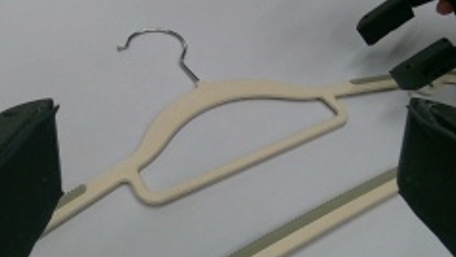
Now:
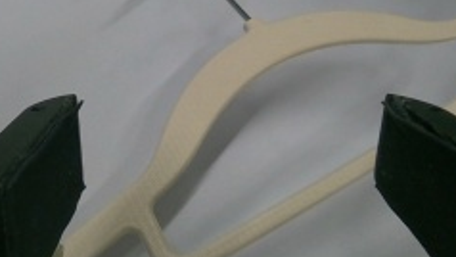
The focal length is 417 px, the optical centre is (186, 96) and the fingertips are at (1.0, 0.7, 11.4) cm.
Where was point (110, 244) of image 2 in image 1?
[111, 188]
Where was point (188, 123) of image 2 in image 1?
[159, 132]
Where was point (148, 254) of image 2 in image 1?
[133, 194]
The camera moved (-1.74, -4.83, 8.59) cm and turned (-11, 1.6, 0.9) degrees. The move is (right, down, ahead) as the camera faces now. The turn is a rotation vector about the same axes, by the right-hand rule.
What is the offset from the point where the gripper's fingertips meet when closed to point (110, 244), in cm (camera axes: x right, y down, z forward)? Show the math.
Same point in image 1: (111, 188)
Lens distortion: small
With the camera's turn undone = (111, 188) rotated by (11, -1.6, -0.9) degrees = (102, 108)
Parallax in y = 108 - 244 = -136 px
Pixels from centre = 108 - 96 = 12 px
Depth = (focal length * move down - pixels from centre * move ahead) / parallax = (417 * (-4.83) - 12 * 8.59) / (-136) = (-2014.11 - 103.08) / (-136) = -2117.19 / (-136) = 15.6 cm
Right of the camera = (x - centre x) * depth / focal length = (110 - 186) * 15.6 / 417 = -2.8 cm
Down from the camera = (y - centre y) * depth / focal length = (244 - 96) * 15.6 / 417 = 5.5 cm
From the fingertips = (right, down, depth) - fingertips = (-2.8, 5.5, 15.6) - (1.0, 0.7, 11.4) = (-3.8, 4.8, 4.2) cm
Between the fingers? no
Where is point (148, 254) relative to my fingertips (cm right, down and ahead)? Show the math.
Same point in image 1: (133, 194)
Lens distortion: small
With the camera's turn undone = (133, 194) rotated by (11, -1.6, -0.9) degrees = (124, 113)
Parallax in y = 113 - 254 = -141 px
Pixels from centre = 113 - 96 = 17 px
Depth = (focal length * move down - pixels from centre * move ahead) / parallax = (417 * (-4.83) - 17 * 8.59) / (-141) = (-2014.11 - 146.03) / (-141) = -2160.14 / (-141) = 15.3 cm
Right of the camera = (x - centre x) * depth / focal length = (148 - 186) * 15.3 / 417 = -1.4 cm
Down from the camera = (y - centre y) * depth / focal length = (254 - 96) * 15.3 / 417 = 5.8 cm
From the fingertips = (right, down, depth) - fingertips = (-1.4, 5.8, 15.3) - (1.0, 0.7, 11.4) = (-2.4, 5.1, 3.9) cm
Between the fingers? no
